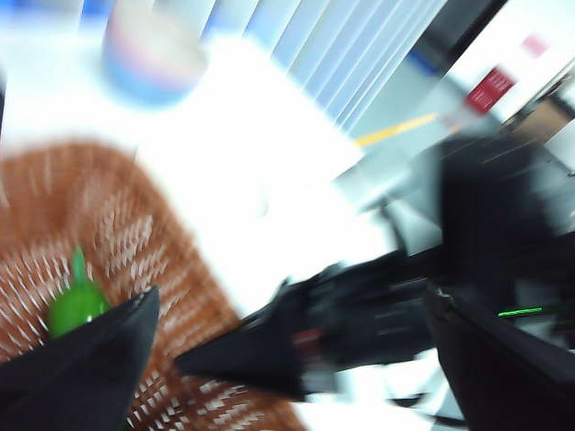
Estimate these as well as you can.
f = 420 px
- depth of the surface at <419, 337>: 21.3 cm
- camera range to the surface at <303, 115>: 90.2 cm
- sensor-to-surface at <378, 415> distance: 48.8 cm
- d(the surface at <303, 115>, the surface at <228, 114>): 21.7 cm
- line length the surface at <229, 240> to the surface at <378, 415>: 27.6 cm
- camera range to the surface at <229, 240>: 54.4 cm
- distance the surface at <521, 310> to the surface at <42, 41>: 68.1 cm
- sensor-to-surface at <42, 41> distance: 60.4 cm
